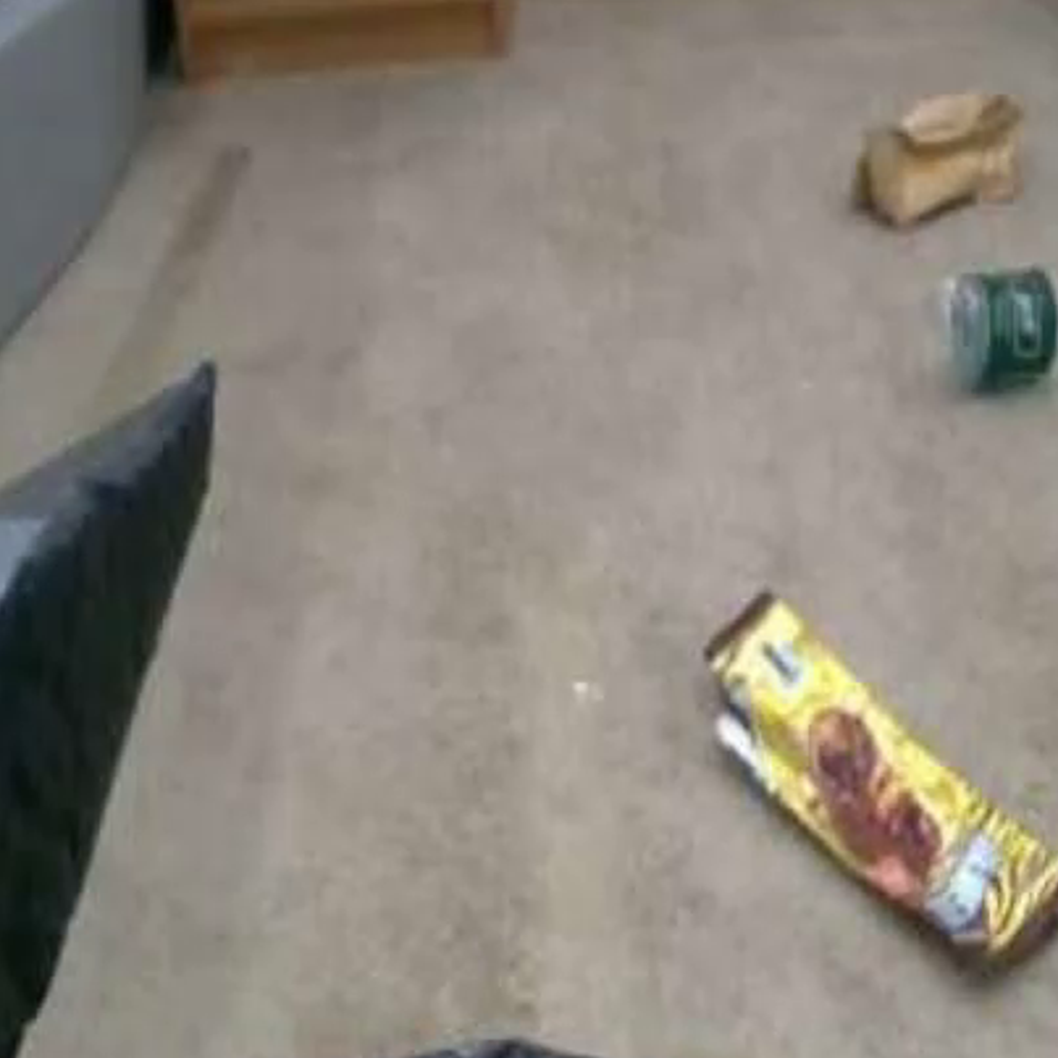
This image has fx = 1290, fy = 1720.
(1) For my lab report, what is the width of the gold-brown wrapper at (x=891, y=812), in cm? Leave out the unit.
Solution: 7.1
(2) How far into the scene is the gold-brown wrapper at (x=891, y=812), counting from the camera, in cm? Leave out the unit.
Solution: 62.3
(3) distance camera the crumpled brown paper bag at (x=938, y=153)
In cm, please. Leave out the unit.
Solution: 115.6
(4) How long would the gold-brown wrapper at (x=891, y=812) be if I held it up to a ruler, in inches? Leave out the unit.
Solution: 8.1
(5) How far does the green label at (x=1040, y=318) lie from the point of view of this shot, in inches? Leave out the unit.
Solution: 35.3
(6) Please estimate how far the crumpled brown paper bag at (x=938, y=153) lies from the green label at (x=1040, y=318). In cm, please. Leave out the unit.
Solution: 29.1
